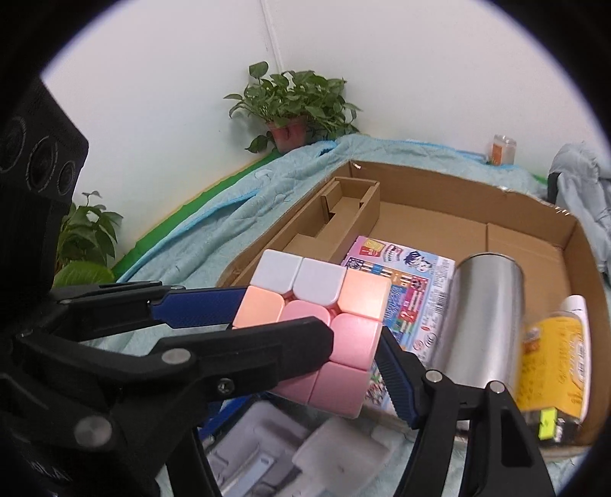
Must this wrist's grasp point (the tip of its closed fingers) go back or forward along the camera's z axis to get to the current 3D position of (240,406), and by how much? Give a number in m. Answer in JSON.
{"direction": "forward", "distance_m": 0.043}

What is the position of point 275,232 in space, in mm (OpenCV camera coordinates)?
(-42, -42, 308)

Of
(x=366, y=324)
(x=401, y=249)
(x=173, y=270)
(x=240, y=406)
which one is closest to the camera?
(x=366, y=324)

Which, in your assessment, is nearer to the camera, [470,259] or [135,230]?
[470,259]

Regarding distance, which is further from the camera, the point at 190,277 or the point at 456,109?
the point at 456,109

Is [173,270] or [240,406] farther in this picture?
[173,270]

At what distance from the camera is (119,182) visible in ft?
1.636

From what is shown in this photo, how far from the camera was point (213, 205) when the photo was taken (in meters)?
0.475

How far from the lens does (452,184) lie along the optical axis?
32.4 cm

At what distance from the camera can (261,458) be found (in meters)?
0.147

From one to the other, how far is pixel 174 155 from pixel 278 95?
1.350 ft

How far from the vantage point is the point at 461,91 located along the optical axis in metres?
0.511

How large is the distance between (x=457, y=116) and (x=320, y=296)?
0.900 m

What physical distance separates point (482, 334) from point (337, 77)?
3.253 ft

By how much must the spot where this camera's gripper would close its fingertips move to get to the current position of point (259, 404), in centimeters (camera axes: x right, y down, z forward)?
(-4.2, 8.2, 4.2)

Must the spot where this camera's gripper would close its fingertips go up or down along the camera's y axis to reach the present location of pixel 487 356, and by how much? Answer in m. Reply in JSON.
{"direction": "down", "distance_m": 0.025}

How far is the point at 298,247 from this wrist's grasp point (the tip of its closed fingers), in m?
0.176

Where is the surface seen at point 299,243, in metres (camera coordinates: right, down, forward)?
(-0.010, -0.027, 0.300)

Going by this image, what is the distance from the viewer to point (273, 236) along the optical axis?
1.003ft

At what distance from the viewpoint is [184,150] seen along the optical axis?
0.644 metres

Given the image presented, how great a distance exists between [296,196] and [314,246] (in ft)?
0.876

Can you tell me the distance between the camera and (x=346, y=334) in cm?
10.6

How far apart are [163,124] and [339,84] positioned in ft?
2.131

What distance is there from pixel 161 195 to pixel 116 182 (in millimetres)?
176

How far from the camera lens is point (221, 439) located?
0.498 ft

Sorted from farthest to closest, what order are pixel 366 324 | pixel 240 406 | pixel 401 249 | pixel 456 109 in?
pixel 456 109 → pixel 401 249 → pixel 240 406 → pixel 366 324

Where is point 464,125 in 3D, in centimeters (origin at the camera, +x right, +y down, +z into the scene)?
(57.2, -50.3, 59.4)
